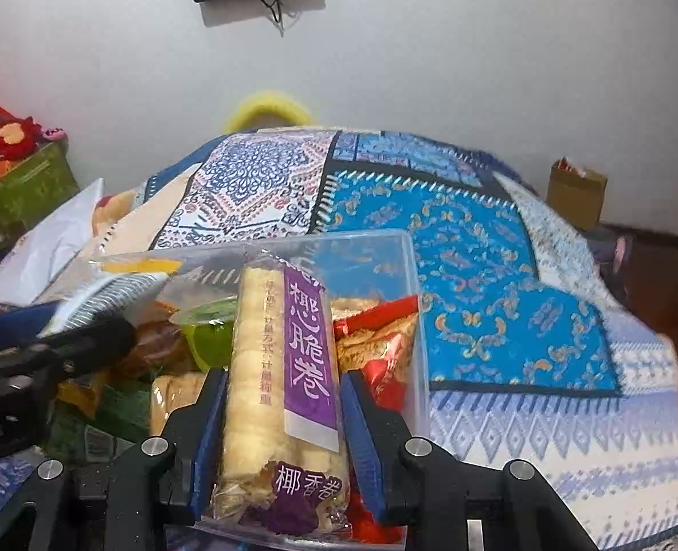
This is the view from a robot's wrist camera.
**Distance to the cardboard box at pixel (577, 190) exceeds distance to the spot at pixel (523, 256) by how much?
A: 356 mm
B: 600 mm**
B

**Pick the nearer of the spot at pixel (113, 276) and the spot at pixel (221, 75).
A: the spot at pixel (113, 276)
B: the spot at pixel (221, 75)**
A

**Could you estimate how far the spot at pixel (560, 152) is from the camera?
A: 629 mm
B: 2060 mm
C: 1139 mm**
C

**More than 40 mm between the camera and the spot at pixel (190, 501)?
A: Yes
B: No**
A

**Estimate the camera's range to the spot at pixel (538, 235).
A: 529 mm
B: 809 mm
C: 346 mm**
C

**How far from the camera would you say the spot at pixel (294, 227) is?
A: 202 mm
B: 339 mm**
B

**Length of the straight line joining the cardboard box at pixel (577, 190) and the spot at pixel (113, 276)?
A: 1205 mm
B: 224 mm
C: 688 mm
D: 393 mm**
A

